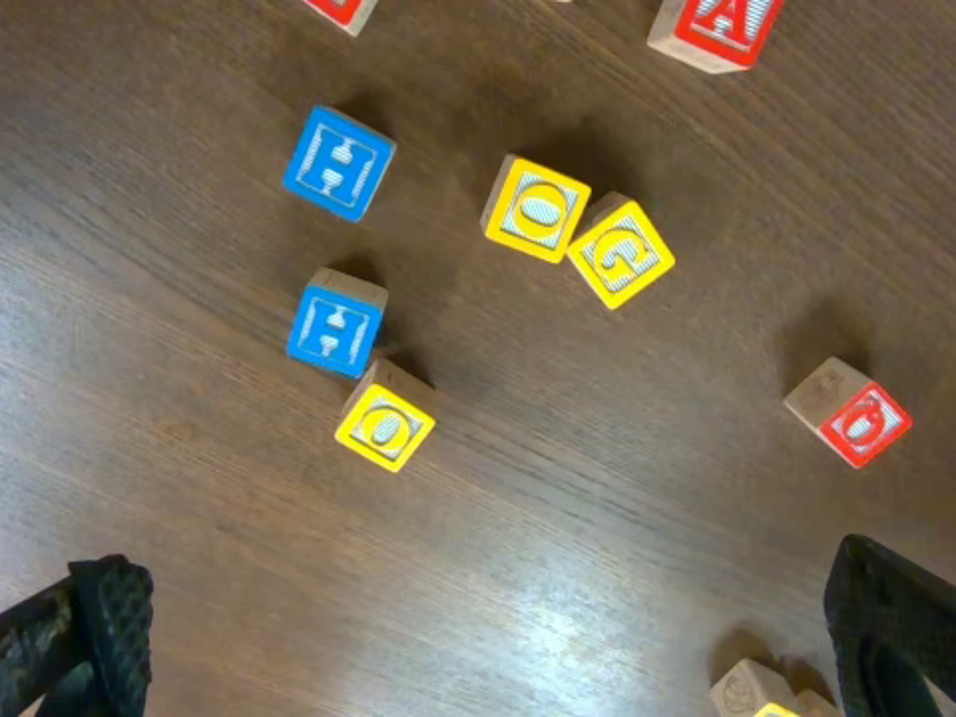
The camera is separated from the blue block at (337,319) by 9.6 inches.
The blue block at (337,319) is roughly 1.2 inches across.
